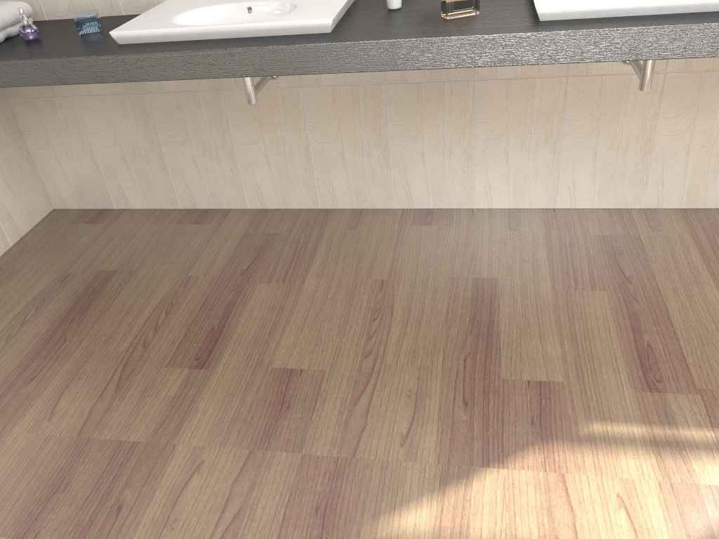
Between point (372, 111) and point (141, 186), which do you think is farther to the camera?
point (141, 186)

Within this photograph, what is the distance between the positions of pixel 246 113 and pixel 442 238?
2.84 feet

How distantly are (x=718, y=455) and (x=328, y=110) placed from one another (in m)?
1.61

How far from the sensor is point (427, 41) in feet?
5.20

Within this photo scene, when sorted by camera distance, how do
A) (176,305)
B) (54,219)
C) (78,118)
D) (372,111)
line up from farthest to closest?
(54,219) → (78,118) → (372,111) → (176,305)

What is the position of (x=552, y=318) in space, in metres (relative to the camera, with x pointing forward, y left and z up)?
(1.84, -0.57, -0.14)

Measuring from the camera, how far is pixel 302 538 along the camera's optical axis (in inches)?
52.4

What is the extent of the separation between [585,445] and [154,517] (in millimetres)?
1005

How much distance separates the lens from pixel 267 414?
1630 millimetres

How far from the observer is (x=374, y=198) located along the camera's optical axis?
2449 millimetres

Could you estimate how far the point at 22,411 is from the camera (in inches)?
67.9

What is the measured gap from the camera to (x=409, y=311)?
1.93m

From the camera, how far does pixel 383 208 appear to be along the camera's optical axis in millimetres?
2467

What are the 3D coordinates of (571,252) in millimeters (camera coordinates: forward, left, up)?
(2102, -715, 58)

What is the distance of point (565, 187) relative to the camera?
2289 mm

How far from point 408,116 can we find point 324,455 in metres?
1.26

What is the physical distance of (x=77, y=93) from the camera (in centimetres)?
239

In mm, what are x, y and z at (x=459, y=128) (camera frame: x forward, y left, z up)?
(2224, -357, 505)

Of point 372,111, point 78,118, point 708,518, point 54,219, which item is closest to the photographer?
point 708,518

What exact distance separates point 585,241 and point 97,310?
66.0 inches

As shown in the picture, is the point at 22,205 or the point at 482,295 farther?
the point at 22,205

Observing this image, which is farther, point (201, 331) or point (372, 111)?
point (372, 111)

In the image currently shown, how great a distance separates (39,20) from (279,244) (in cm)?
118
